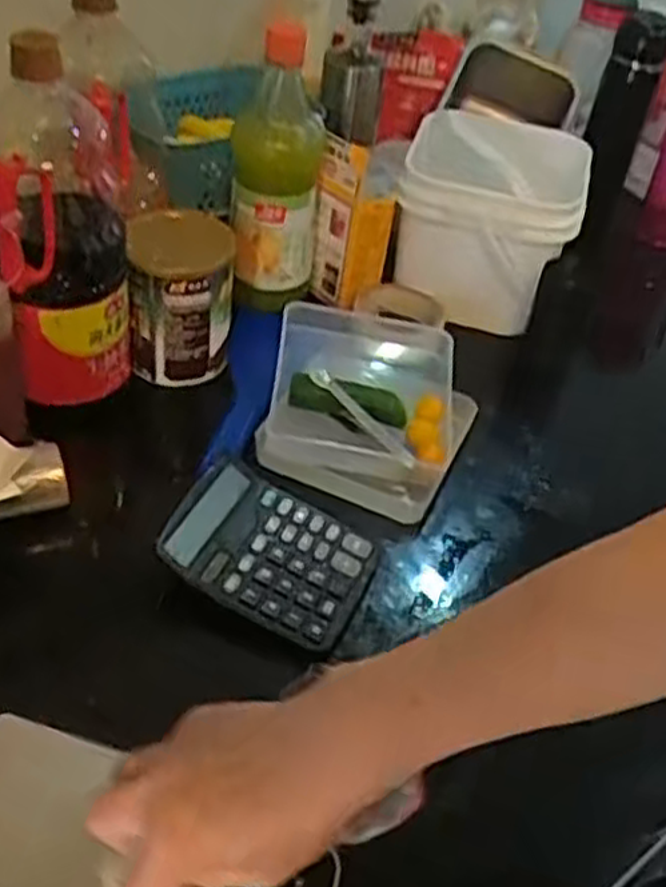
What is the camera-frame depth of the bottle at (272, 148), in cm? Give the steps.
Edge pixels: (283, 19), (272, 312)
Real size parallel to the image plane ≈ 27.1 cm
Apparent size = √((283 − 272)² + (312 − 19)²) = 293 px
Focal length ≈ 900 px
Distance = focal length × real size / apparent size = 900 × 27.1 / 293 = 83.2 cm
